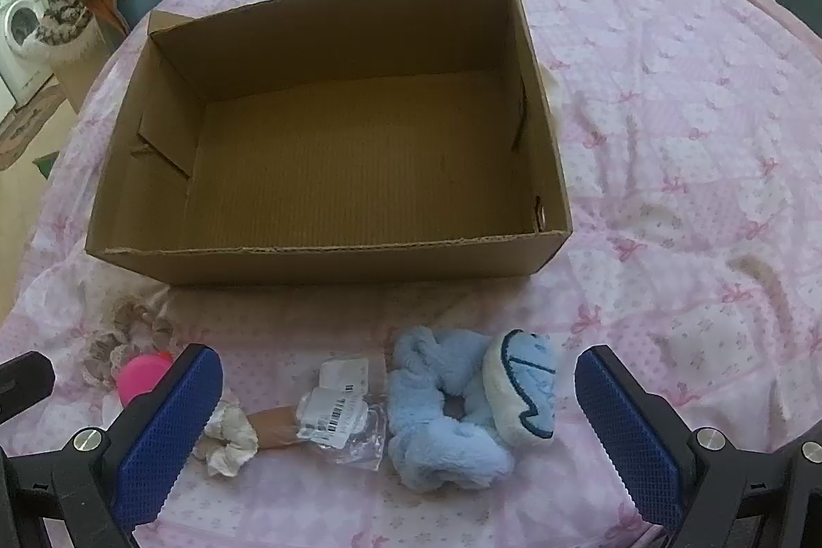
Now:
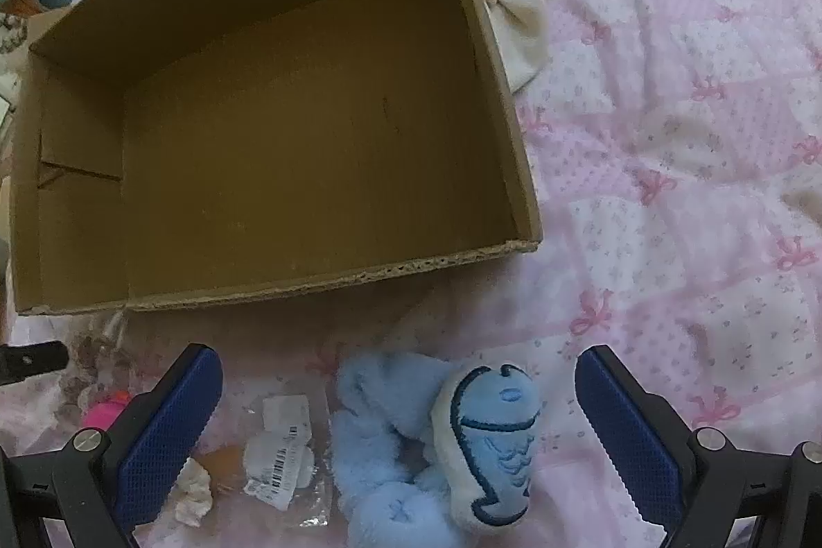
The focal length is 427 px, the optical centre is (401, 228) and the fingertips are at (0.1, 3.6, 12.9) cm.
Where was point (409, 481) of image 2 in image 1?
[457, 419]
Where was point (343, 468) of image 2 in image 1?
[400, 411]
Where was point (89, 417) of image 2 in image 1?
[121, 372]
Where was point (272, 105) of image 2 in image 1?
[349, 145]
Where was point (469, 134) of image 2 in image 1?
[502, 193]
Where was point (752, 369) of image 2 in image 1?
[706, 368]
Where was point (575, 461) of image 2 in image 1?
[579, 422]
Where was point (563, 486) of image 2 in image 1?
[571, 437]
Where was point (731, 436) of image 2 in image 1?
[717, 427]
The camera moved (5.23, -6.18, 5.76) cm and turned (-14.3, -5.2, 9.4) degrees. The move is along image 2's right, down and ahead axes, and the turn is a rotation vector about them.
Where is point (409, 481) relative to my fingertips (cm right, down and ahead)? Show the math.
Same point in image 1: (457, 419)
Lens distortion: too large to triangulate
Estimated depth: about 14.7 cm
Right of the camera: about 0.3 cm
Down from the camera: about 9.9 cm
Offset = (right, down, depth) - fingertips = (0.3, 9.9, 14.7) - (0.1, 3.6, 12.9) = (0.2, 6.3, 1.8) cm
Between the fingers? no
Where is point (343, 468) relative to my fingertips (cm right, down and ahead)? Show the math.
Same point in image 1: (400, 411)
Lens distortion: too large to triangulate
Estimated depth: about 15.4 cm
Right of the camera: about -2.4 cm
Down from the camera: about 9.8 cm
Offset = (right, down, depth) - fingertips = (-2.4, 9.8, 15.4) - (0.1, 3.6, 12.9) = (-2.5, 6.2, 2.5) cm
Between the fingers? no
